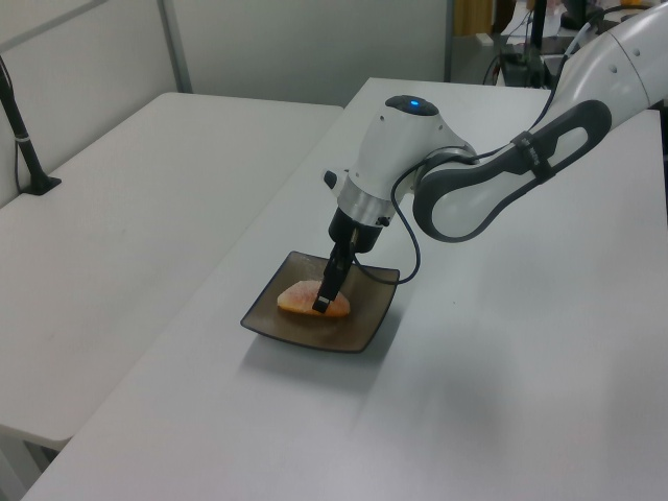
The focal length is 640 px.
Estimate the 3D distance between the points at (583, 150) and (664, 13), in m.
0.184
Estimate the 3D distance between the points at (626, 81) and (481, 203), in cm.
22.0
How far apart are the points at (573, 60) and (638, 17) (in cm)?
8.6
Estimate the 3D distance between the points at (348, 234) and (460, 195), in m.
0.201
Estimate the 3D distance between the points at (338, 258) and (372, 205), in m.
0.107
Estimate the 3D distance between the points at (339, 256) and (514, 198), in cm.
27.3
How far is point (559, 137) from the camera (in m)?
0.758
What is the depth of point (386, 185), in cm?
87.0
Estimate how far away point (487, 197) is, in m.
0.784
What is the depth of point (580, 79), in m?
0.768
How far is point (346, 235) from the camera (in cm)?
92.5
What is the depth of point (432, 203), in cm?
79.2
